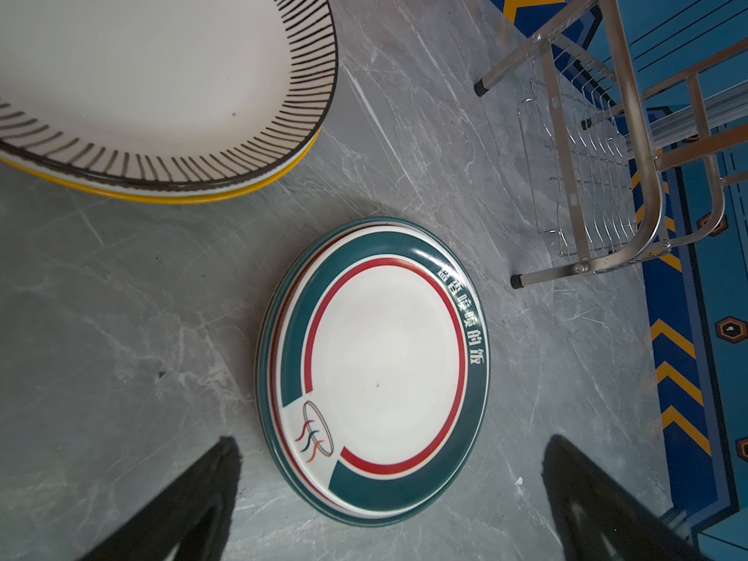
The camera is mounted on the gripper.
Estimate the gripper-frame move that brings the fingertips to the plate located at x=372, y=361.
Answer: left by 0.6 in, then down by 2.5 in, then forward by 4.4 in
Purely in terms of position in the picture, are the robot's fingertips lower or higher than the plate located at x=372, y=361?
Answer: lower
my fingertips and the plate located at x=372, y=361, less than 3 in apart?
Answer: no
